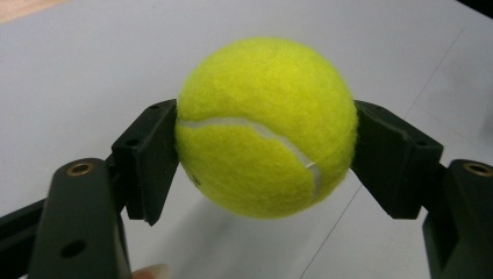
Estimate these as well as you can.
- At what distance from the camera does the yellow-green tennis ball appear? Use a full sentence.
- In camera coordinates, the yellow-green tennis ball has a depth of 7.8cm.
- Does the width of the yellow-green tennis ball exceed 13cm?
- No
